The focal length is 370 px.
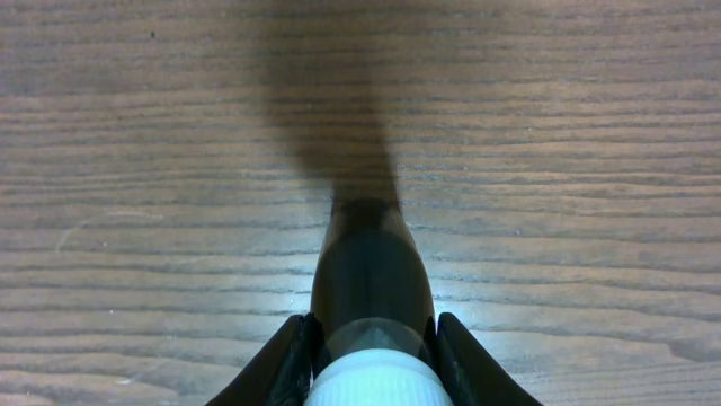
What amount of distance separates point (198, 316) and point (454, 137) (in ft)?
0.472

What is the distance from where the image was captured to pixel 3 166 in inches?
6.16

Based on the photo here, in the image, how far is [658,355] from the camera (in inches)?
7.16

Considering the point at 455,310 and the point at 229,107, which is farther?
the point at 455,310

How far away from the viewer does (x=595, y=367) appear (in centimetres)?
18.3

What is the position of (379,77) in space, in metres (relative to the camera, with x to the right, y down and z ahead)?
(0.007, -0.052, 0.152)

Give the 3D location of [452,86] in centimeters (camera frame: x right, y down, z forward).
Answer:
(3.7, -4.9, 15.3)

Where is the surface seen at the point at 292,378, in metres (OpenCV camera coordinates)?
(-0.014, 0.035, 0.074)

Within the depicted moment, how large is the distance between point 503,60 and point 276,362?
0.467ft

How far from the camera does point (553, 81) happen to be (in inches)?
6.03

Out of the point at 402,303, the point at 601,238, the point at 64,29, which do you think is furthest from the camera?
the point at 601,238

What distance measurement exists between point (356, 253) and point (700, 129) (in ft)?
0.538

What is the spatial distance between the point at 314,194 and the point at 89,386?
0.150m

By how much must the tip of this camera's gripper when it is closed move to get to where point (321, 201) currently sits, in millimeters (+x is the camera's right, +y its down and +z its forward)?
(-17, -35, 67)

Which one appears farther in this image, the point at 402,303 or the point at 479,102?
the point at 479,102

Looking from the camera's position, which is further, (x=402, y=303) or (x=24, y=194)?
(x=24, y=194)

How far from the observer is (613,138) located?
159 mm

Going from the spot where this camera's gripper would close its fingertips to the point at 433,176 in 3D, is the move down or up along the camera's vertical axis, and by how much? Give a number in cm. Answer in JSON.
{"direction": "up", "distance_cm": 4.6}

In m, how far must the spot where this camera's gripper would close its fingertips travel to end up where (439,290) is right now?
0.086

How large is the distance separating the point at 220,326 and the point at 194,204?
6.0cm

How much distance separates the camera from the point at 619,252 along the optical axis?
0.170 m

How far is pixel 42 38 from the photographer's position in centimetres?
14.6

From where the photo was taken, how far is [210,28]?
146mm

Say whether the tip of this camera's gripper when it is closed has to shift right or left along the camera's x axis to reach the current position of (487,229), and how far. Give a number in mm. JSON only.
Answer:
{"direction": "right", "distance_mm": 57}

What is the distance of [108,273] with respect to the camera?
0.549ft

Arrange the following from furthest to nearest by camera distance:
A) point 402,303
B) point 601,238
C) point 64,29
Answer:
1. point 601,238
2. point 64,29
3. point 402,303
